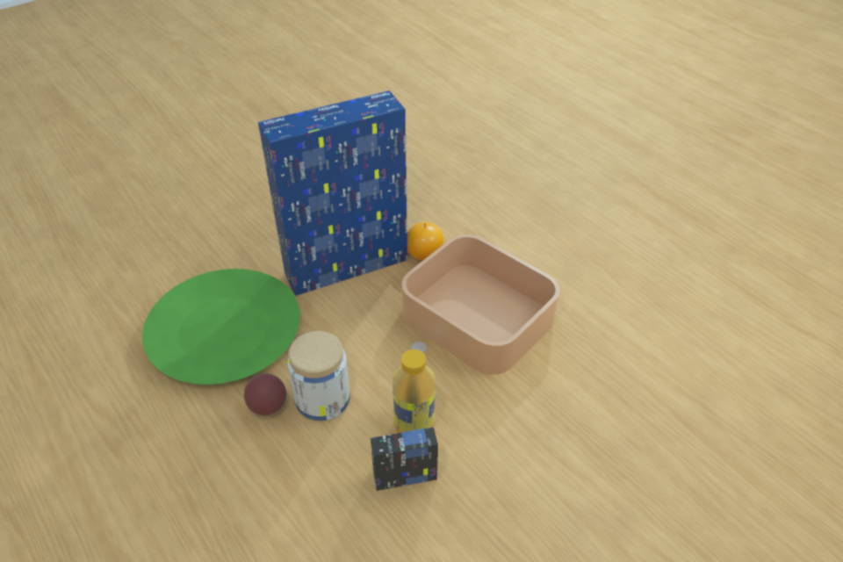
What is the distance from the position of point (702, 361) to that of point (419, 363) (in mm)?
450

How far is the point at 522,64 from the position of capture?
1700mm

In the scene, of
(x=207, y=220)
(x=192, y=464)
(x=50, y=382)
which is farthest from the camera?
(x=207, y=220)

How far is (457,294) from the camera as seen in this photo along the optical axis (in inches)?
46.29

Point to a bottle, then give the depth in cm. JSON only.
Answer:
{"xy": [414, 393], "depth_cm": 91.9}

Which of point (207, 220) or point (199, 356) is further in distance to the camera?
point (207, 220)

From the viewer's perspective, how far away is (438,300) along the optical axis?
3.826 feet

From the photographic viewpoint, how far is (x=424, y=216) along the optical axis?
1.32 meters

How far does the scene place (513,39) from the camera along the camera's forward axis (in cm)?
178.4

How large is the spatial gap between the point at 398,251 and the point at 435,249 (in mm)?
60

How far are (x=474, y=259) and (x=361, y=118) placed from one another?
12.56 inches

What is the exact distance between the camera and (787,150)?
1462 millimetres

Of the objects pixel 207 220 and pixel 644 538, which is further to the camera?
pixel 207 220

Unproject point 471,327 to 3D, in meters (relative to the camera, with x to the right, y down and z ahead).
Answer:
(0.076, 0.070, 1.127)

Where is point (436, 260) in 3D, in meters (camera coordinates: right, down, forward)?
(0.024, -0.032, 1.163)

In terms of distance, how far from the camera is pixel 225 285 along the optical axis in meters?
1.18

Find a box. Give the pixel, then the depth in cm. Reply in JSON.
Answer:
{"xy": [405, 458], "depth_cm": 89.6}

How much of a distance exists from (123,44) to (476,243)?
1.10 m

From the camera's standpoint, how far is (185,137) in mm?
1489
